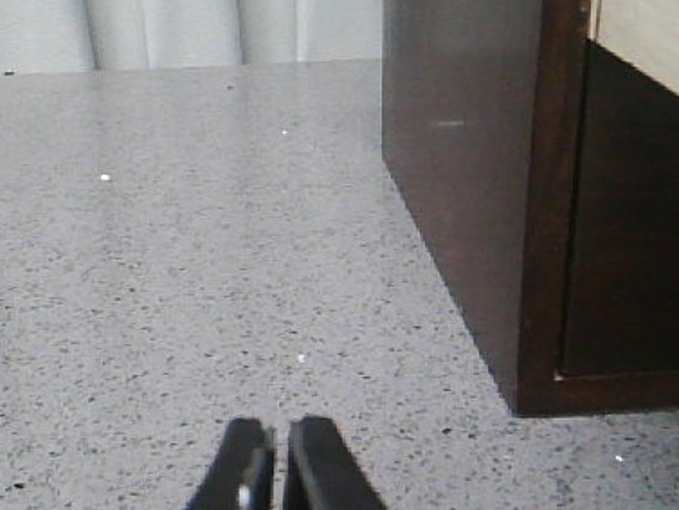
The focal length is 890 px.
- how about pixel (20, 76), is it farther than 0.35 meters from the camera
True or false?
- True.
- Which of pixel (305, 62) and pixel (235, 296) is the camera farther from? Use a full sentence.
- Depth comparison of pixel (305, 62) and pixel (235, 296): the farther is pixel (305, 62).
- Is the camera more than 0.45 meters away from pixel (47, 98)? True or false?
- True.
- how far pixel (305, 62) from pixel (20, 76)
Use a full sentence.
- The distance separating pixel (305, 62) and pixel (20, 76) is roughly 0.236 meters.
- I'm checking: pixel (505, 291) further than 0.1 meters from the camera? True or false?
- True.
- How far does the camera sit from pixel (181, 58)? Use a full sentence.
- Pixel (181, 58) appears at a camera distance of 0.731 meters.
